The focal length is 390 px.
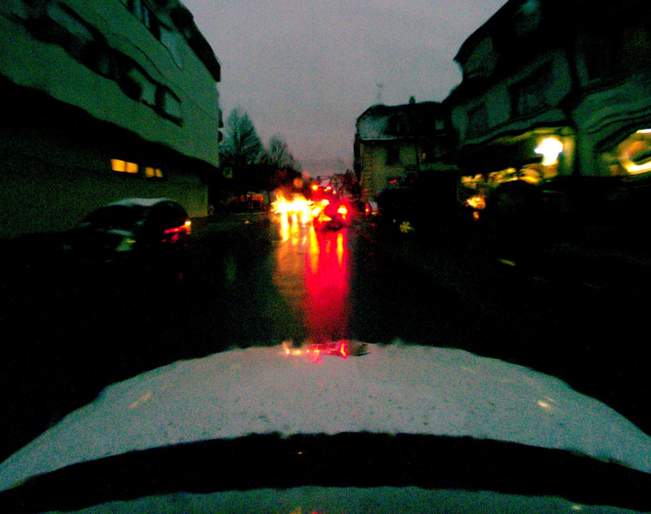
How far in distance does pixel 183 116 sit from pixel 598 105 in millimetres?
16917

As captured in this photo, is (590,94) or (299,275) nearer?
(299,275)

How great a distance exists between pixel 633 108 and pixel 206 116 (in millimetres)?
20183

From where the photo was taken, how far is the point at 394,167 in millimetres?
33230

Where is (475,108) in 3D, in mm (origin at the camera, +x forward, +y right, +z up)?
(19330, 7930, 7610)

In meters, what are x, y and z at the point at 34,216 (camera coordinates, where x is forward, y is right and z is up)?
(9.69, -7.18, 0.99)

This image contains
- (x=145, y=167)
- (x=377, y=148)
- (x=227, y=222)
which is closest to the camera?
(x=145, y=167)

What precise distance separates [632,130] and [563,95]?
316 cm

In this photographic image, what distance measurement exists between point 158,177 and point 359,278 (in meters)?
13.6

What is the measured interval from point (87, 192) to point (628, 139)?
633 inches

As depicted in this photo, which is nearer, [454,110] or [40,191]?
[40,191]

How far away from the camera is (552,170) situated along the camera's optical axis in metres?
14.7

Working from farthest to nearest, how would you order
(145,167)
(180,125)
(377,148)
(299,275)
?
1. (377,148)
2. (180,125)
3. (145,167)
4. (299,275)

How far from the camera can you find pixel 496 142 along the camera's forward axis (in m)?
16.2

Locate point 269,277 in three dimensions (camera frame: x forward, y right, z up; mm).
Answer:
(7723, -1073, -384)

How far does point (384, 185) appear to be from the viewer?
3352cm

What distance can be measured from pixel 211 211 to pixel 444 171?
19.2 m

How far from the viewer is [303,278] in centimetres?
761

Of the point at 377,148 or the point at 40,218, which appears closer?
the point at 40,218

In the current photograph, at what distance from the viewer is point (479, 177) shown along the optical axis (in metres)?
20.7

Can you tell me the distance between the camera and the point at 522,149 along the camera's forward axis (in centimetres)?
1555

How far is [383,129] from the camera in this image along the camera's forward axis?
110ft

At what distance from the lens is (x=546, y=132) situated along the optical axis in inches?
543
